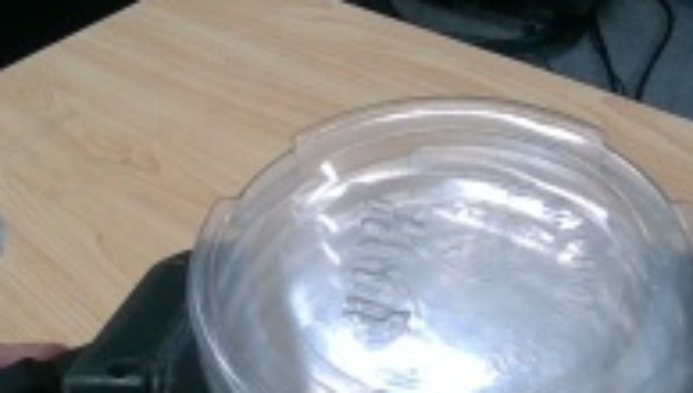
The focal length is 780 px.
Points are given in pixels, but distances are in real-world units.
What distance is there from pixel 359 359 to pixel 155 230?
30.9 centimetres

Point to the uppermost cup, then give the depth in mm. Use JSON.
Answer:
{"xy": [459, 359], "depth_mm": 73}

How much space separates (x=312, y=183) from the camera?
0.302 feet

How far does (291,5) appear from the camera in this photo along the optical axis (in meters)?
0.541

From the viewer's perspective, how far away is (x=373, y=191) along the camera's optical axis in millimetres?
91

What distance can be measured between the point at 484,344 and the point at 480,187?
0.022 meters

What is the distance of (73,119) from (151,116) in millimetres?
45

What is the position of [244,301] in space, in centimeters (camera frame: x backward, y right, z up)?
(-8.0, -1.0, -1.1)

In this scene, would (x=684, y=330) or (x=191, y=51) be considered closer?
(x=684, y=330)

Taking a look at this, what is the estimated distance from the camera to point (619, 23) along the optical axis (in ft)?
5.634

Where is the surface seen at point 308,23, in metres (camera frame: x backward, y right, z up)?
(-0.519, -0.024, 0.112)

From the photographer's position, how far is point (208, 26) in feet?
1.720

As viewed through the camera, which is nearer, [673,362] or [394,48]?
[673,362]

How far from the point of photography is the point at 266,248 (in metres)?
0.085

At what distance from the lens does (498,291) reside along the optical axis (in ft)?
0.260

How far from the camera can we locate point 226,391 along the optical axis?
7.5 centimetres

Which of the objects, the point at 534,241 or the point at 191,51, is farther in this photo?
the point at 191,51
